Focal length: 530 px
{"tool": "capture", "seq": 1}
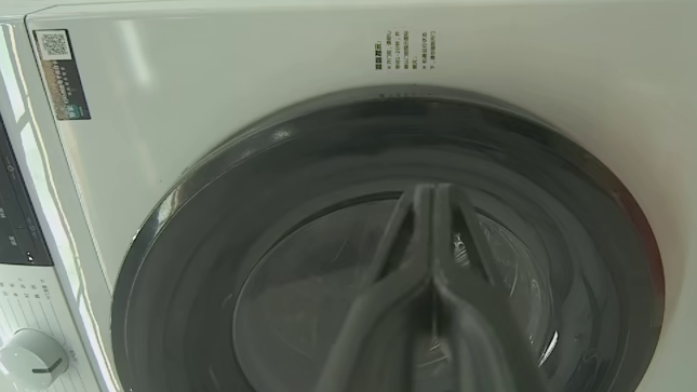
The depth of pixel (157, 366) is 20in.
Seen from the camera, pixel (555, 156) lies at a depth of 16in.
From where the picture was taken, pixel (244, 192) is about 17in away.
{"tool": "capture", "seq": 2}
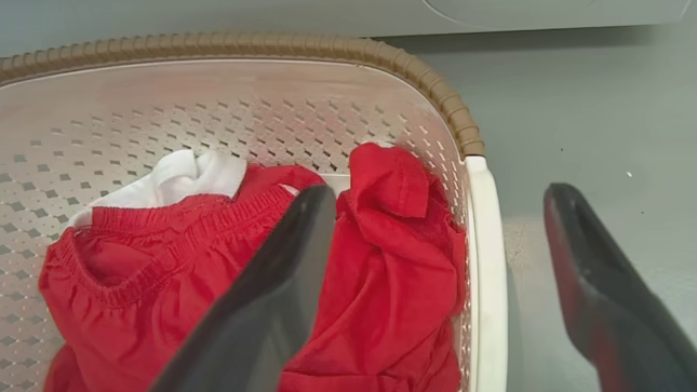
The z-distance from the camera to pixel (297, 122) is 11in.
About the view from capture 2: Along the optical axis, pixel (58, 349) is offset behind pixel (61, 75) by 2in.
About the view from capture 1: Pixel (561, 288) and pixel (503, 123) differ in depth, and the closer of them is pixel (503, 123).
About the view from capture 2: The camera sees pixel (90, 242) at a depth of 13in.
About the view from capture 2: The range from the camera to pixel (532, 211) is 12in.
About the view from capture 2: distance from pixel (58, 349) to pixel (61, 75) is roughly 6in
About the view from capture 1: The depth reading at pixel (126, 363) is 20in.
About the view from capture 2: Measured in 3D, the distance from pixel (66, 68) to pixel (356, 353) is 8in.
